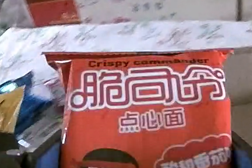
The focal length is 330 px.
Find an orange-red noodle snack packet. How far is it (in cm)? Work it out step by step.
Location: (145, 142)
Opposite edges: (61, 142), (231, 138)
Span in the image = √((231 − 61)² + (142 − 138)²) = 170 px
Actual span ≈ 6.2 cm
Distance from the camera = focal length × actual span / span in the image = 330 × 6.2 / 170 = 12.0 cm
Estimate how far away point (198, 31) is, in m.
0.49
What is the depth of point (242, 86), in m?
0.35
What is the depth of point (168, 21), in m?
0.52
